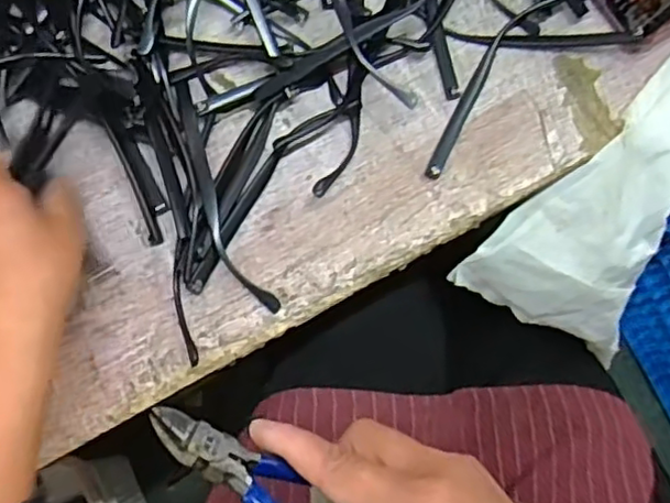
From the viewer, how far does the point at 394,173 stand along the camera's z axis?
15.41 inches

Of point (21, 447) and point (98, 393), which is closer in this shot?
point (21, 447)

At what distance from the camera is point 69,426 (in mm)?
349

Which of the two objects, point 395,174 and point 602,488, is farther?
point 602,488

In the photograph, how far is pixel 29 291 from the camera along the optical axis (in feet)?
0.950

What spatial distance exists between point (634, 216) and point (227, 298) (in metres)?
0.248

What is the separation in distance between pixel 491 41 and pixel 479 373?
24.0 centimetres

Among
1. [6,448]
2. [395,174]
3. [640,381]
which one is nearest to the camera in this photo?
[6,448]

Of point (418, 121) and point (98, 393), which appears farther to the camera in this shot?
point (418, 121)

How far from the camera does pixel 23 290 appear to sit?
11.38 inches

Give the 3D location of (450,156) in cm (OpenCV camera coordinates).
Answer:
(6.4, -5.5, 39.8)

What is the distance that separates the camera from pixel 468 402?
521mm

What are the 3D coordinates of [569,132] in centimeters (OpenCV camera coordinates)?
(13.3, -7.0, 40.7)

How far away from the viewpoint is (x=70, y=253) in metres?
0.315

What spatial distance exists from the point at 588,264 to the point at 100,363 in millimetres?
292

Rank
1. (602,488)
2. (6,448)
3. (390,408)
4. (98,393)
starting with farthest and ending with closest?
(602,488) → (390,408) → (98,393) → (6,448)

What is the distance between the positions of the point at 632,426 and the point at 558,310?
11.9 cm

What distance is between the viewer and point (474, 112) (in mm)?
403

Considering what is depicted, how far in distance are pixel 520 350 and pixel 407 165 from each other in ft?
0.686

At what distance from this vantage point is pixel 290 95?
1.260 feet

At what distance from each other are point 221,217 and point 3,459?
154 mm

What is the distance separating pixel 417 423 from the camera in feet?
1.458

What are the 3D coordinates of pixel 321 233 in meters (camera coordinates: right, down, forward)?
(-0.008, -0.011, 0.381)
